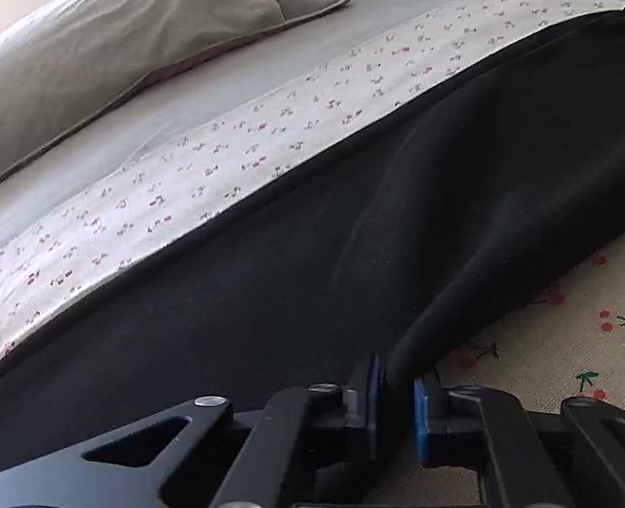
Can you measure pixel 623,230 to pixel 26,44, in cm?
About 81.3 cm
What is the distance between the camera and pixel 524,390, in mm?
About 151 mm
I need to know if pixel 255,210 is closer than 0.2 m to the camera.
No
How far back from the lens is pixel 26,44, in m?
About 0.668 m
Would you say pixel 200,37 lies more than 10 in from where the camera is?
Yes
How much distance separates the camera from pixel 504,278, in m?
About 0.166 m
